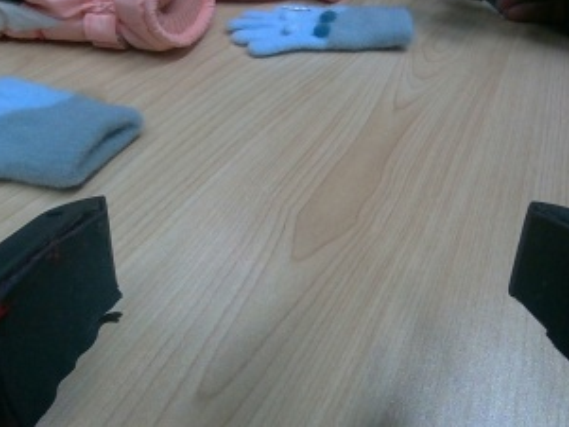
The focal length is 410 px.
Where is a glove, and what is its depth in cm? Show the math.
Position in the image: (297, 27)
Edge pixels: (231, 33), (411, 23)
Size in the image = √((411 − 231)² + (33 − 23)²) = 180 px
Actual size ≈ 12.7 cm
Distance = focal length × actual size ÷ size in the image = 410 × 12.7 ÷ 180 = 28.9 cm
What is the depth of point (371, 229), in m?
0.169
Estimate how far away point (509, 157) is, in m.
0.210
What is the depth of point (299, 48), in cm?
28.4
